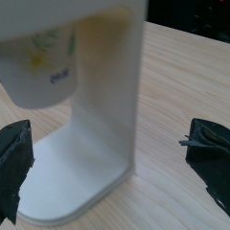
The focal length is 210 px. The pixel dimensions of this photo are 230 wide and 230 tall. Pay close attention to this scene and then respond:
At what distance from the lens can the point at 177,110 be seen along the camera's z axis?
0.994 feet

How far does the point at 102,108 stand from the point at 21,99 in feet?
0.260

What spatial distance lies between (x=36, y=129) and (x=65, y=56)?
0.583 ft

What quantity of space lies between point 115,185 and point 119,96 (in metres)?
0.097

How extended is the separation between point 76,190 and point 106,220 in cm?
4.0

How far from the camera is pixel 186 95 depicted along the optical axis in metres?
0.328

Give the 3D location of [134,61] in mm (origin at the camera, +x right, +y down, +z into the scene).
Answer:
(13, -36, 144)

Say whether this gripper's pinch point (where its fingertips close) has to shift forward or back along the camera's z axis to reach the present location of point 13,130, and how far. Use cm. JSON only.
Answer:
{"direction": "back", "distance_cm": 3.2}

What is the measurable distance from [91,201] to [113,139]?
0.205ft

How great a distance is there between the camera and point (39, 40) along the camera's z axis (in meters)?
0.108

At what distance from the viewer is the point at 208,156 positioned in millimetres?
85

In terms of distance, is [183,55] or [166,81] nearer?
[166,81]

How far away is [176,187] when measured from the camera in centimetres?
21.6

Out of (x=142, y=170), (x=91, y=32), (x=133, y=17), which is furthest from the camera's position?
(x=142, y=170)

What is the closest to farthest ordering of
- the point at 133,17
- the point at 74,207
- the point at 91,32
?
the point at 133,17
the point at 91,32
the point at 74,207

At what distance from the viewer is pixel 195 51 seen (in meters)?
0.434

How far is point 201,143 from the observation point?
90mm

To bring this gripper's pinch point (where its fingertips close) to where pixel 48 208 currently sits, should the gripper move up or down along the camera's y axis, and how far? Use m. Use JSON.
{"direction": "down", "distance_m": 0.080}

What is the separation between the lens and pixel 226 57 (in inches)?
16.17

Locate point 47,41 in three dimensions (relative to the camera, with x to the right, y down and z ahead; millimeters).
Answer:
(-37, -40, 111)

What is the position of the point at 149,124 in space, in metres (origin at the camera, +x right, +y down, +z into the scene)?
(0.045, 0.013, 0.282)

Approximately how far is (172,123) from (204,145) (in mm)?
201

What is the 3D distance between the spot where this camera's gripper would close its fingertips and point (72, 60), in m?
0.054

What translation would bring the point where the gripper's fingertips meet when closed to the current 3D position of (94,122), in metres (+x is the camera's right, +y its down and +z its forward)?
(-0.018, 0.001, 0.107)

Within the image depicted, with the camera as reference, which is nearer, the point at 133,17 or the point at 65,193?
the point at 133,17

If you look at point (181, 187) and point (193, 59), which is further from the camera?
point (193, 59)

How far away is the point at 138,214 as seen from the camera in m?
0.196
